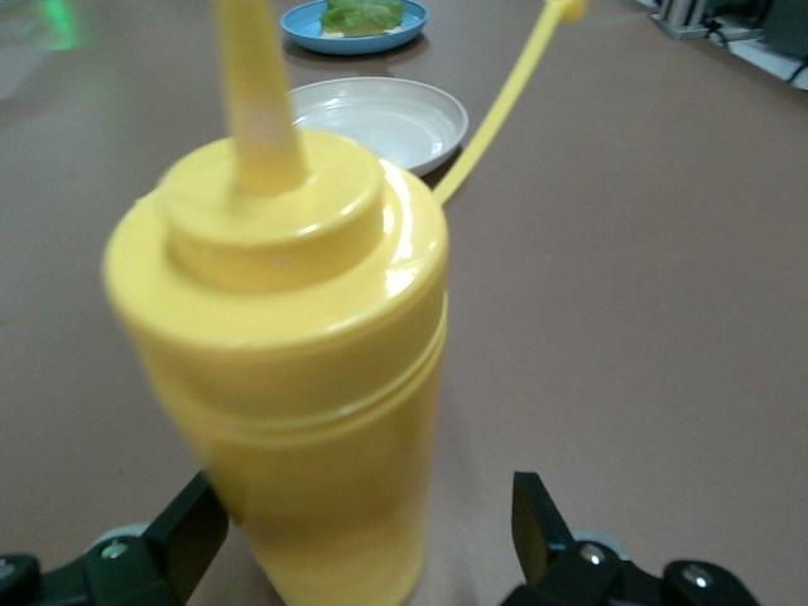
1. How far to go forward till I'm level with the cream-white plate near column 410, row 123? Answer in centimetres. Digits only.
32.7
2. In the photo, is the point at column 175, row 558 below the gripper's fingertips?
yes
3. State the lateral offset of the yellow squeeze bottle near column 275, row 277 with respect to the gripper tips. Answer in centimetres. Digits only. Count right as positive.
-1.2
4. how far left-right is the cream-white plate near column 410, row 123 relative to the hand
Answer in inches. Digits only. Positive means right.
0.7
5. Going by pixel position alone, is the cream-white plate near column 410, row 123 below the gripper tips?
no
